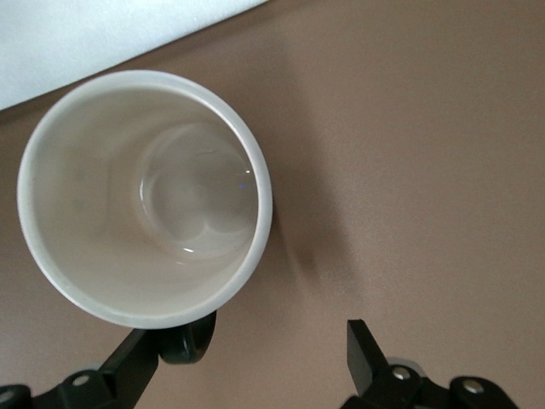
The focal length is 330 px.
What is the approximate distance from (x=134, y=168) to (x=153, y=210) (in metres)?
0.03

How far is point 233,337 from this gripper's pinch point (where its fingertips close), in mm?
56

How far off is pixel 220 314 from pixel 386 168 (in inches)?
5.44

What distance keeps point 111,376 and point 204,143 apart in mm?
132

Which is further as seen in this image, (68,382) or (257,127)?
(257,127)

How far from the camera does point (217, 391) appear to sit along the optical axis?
0.21 m

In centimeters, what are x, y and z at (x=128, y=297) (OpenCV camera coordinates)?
(-6.0, 3.8, 13.4)

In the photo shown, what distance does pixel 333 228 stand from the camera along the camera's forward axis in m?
0.20

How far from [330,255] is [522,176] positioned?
125 mm

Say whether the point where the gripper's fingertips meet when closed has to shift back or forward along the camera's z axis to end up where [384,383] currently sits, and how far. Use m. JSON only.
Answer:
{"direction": "back", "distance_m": 0.064}

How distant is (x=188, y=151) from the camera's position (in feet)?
0.66

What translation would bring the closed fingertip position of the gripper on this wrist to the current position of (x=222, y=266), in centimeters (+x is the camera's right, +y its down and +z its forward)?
(-1.7, -2.7, 1.3)

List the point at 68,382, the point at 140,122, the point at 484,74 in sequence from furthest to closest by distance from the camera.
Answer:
the point at 484,74 > the point at 140,122 > the point at 68,382

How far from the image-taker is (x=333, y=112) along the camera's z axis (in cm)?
19.7

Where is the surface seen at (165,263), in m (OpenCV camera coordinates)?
(-0.061, 0.032, 0.183)

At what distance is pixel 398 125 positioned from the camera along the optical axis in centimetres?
19.7

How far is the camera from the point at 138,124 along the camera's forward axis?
6.68 inches

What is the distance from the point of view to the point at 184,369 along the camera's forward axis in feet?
0.70

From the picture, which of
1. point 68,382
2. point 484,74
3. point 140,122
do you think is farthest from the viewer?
point 484,74

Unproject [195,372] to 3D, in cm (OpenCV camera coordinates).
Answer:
(-5.2, 10.9, 21.4)

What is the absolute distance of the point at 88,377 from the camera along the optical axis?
10.4 centimetres

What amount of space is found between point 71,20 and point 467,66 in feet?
0.78

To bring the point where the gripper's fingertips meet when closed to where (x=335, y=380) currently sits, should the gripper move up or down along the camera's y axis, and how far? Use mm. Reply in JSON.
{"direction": "down", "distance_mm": 53}

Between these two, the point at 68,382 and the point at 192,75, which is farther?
the point at 192,75

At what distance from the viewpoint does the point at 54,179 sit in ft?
0.44

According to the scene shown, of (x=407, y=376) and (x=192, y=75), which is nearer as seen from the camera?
(x=407, y=376)

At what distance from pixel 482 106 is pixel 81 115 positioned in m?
0.21
